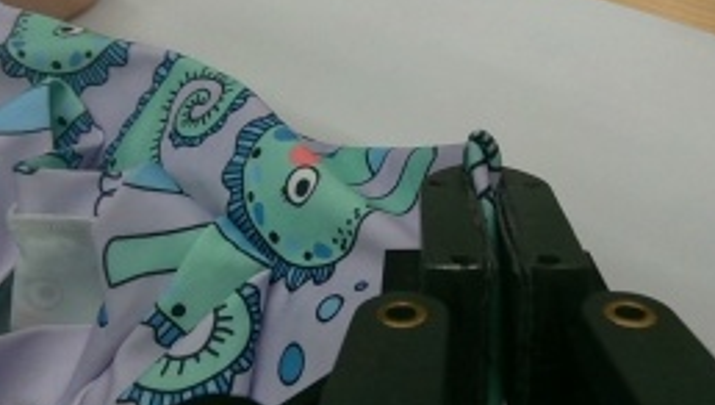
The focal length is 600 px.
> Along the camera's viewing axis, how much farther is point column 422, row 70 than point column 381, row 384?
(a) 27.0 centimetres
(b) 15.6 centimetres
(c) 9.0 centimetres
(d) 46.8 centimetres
a
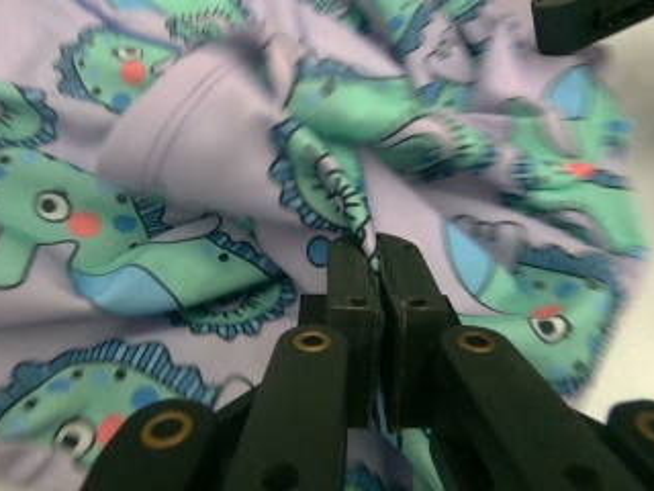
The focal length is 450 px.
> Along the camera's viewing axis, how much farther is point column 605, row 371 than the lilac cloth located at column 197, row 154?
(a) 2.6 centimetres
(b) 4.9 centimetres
b
